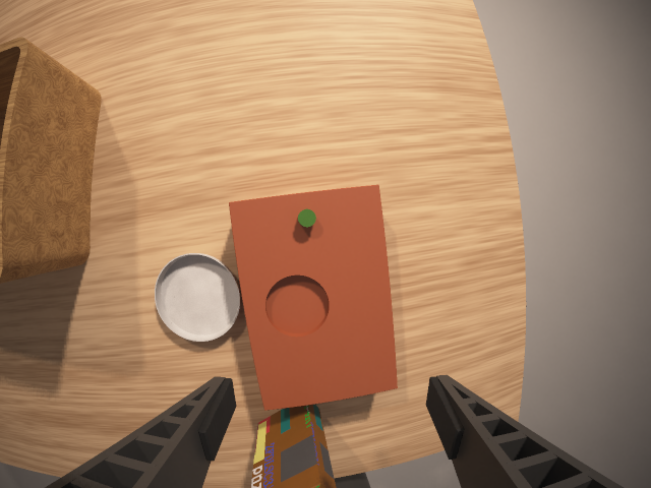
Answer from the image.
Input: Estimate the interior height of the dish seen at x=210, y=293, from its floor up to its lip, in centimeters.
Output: 1.1
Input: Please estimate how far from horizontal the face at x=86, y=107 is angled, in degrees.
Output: 90
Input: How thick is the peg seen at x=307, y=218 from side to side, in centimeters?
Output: 1.3
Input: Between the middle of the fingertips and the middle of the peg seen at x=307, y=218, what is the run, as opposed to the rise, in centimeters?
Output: 6.1
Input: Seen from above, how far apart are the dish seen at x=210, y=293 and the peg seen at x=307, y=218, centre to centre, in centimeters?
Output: 11.7
